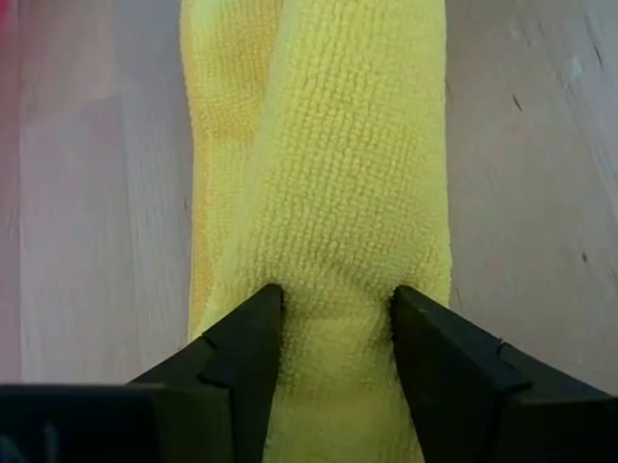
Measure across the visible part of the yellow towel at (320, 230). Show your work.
True span ≈ 7.2 cm
Edge pixels: (194, 233), (447, 227)
Apparent span = √((447 − 194)² + (233 − 227)²) = 253 px
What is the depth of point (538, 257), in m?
0.105
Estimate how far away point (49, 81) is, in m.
0.158
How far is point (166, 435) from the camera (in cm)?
3.7
